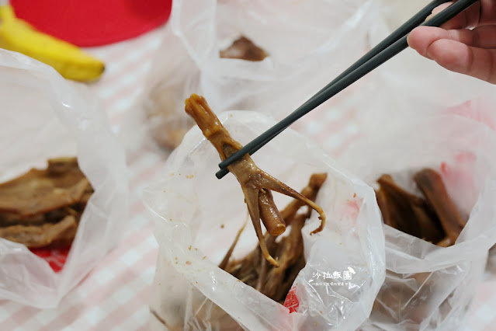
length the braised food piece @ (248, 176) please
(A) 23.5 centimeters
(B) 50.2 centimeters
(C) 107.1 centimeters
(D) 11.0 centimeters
D
